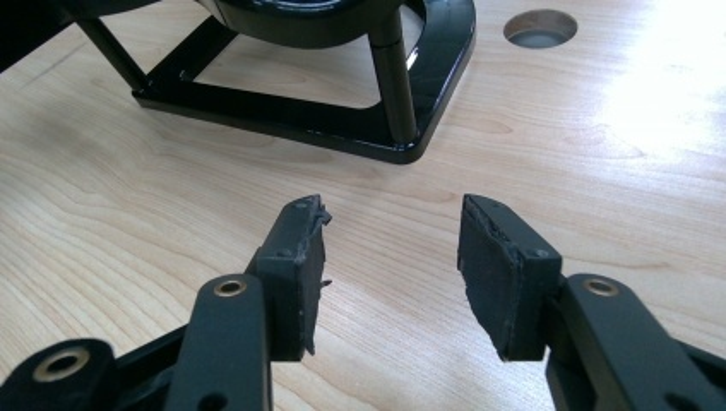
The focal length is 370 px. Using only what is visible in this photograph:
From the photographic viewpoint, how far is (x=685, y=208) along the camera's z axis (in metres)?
0.174

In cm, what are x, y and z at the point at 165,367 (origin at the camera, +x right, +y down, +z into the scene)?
(-3.5, 2.9, 6.6)

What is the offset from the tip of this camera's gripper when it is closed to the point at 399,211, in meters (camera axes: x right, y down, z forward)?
(0.012, -0.003, 0.096)

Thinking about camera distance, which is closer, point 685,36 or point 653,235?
point 653,235

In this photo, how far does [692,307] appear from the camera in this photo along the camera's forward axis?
0.151 metres

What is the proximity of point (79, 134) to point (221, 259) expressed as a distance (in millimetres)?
222

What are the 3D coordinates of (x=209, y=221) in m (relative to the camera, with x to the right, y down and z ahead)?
(-0.096, 0.011, 0.235)

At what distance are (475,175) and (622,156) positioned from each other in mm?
76

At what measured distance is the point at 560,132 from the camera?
8.43 inches

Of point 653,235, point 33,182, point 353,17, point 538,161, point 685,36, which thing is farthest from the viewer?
point 33,182

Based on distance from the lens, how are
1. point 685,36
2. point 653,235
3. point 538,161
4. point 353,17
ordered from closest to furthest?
1. point 353,17
2. point 653,235
3. point 538,161
4. point 685,36

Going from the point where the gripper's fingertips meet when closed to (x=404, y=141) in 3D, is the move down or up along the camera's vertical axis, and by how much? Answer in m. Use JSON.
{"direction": "up", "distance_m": 0.044}

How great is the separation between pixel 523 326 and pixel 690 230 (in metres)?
0.149

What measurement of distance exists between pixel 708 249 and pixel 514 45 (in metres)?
0.175

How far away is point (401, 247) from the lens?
0.195m

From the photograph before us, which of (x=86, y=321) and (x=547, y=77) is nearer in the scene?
(x=86, y=321)

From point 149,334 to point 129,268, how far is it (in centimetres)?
5.2

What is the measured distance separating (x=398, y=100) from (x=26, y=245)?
276mm

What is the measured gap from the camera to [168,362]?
0.066 metres

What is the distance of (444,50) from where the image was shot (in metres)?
0.261

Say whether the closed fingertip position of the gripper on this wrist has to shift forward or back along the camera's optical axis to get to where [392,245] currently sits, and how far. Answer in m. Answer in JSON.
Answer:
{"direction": "forward", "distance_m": 0.084}

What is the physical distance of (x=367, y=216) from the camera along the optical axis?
0.693 feet

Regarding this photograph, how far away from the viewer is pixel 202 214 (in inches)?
9.43

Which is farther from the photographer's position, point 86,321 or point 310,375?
point 86,321

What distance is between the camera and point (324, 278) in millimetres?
195

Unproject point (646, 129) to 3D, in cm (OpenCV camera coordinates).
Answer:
(15.6, -4.2, 20.3)

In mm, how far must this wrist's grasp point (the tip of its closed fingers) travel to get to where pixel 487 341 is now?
84
